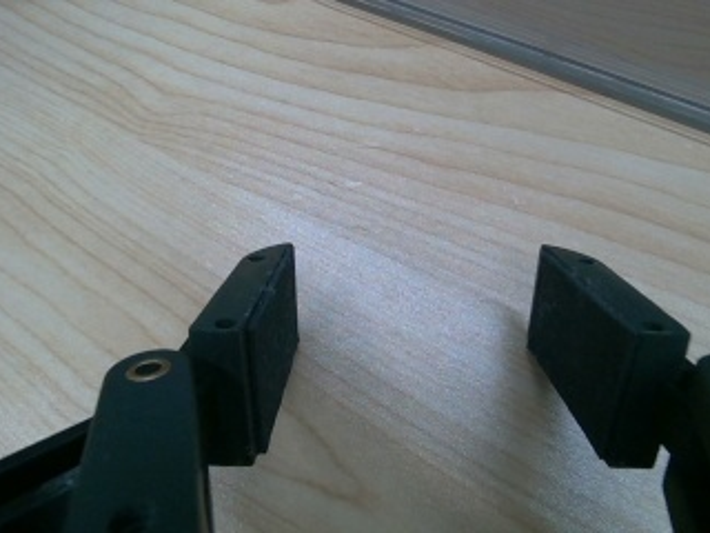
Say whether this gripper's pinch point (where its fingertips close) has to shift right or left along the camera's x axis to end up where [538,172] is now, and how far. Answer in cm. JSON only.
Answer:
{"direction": "right", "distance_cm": 3.7}

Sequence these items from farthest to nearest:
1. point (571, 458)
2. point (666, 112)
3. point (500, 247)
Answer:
point (666, 112), point (500, 247), point (571, 458)

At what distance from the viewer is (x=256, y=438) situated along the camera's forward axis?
7.0cm

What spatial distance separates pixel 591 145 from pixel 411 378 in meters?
0.086

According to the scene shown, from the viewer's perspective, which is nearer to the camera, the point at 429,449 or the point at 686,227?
the point at 429,449

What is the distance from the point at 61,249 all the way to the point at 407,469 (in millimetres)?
98

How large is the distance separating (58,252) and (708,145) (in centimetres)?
17.7

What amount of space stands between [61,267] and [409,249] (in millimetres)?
85

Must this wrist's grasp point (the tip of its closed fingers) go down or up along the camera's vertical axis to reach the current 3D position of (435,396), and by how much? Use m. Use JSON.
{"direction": "down", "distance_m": 0.024}

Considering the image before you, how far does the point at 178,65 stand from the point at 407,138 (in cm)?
7.8

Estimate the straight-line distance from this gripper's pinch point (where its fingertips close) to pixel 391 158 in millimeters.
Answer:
40

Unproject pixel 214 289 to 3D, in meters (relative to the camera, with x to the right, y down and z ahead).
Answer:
(-0.033, 0.005, 0.113)

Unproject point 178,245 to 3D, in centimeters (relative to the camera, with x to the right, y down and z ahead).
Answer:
(-4.3, -0.5, 12.0)

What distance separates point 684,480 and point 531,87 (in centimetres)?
11.9

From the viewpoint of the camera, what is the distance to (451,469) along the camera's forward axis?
0.092 meters

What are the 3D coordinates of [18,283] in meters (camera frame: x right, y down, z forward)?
(-0.080, 0.004, 0.116)

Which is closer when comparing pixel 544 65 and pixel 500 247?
pixel 500 247

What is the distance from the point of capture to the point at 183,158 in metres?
0.134

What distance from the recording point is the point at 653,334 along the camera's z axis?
0.207ft

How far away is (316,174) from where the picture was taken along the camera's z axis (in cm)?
13.0

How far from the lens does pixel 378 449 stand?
9.5 centimetres

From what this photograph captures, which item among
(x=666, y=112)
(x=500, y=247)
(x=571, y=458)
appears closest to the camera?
(x=571, y=458)

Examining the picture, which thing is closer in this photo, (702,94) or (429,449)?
(429,449)

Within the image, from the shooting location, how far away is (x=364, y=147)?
0.134 metres

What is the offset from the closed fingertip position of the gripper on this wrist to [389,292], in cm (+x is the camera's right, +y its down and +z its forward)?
(-0.5, 0.2, 0.2)

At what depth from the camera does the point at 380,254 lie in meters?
0.117

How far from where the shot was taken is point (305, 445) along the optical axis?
0.096 m
